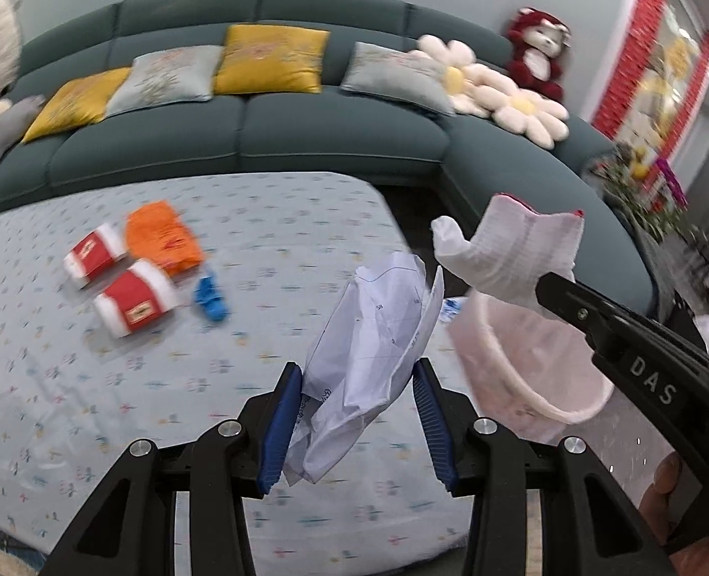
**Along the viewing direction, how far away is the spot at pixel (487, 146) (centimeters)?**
96.0 cm

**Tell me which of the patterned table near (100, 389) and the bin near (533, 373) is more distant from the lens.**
the bin

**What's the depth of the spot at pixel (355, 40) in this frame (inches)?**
43.6 in

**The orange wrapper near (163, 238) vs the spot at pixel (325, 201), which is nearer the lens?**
the orange wrapper near (163, 238)

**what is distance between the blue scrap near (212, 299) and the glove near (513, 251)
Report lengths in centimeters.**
29.5 cm

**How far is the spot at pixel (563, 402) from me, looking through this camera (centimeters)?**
40.9 cm

